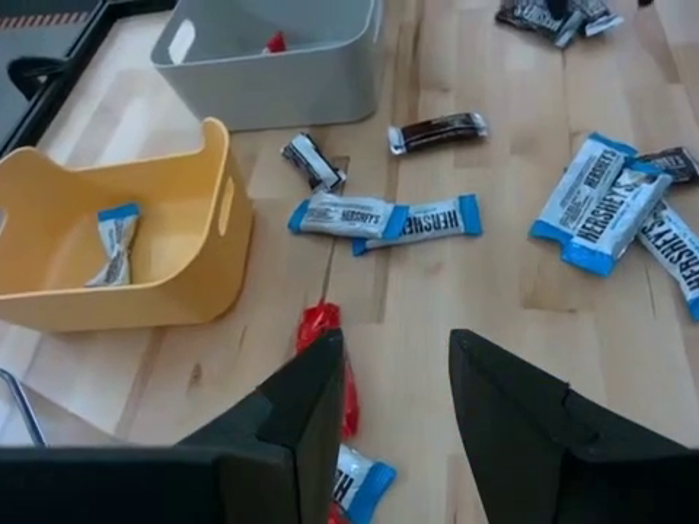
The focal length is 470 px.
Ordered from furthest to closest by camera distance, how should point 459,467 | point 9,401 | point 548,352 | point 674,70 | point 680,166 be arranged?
point 674,70 > point 9,401 > point 680,166 > point 548,352 > point 459,467

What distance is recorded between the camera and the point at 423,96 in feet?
1.39

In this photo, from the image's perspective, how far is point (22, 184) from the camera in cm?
38.1

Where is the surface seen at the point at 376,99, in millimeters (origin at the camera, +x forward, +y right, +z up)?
(418, 24, 144)

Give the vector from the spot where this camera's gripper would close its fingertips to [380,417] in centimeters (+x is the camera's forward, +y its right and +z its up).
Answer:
(17.2, 0.7, -7.3)

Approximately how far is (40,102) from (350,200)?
16.12 inches

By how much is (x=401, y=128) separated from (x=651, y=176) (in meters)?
0.19

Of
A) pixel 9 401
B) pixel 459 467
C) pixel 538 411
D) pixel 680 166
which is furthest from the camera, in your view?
pixel 9 401

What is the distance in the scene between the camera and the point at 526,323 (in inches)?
11.50

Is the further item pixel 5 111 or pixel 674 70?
pixel 5 111

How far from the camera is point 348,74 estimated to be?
0.38 metres

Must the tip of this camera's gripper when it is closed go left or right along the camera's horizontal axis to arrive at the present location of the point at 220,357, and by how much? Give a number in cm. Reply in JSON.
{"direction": "left", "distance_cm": 10.0}

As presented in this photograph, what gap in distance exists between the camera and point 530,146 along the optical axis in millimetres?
366

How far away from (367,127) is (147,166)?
0.613 feet

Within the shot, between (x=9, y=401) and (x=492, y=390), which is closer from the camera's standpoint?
(x=492, y=390)

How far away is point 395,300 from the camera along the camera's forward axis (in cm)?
32.1

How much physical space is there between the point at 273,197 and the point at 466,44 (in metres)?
0.24

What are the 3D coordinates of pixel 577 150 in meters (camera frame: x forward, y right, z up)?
(0.354, 0.173, 0.084)

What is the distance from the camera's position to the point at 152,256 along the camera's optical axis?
0.39 m

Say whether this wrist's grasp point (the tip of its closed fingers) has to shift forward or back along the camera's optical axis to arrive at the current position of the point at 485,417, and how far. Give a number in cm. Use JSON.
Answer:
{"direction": "back", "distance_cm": 2.7}

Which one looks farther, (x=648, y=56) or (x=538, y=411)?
(x=648, y=56)

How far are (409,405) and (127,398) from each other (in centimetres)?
19.5

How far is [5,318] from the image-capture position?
1.068 feet

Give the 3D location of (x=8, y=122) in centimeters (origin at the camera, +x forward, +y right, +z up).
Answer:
(209.0, -151.1, 61.6)

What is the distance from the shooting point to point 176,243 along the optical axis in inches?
15.25

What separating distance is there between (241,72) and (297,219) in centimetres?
13.0

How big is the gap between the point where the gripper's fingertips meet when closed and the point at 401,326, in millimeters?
203
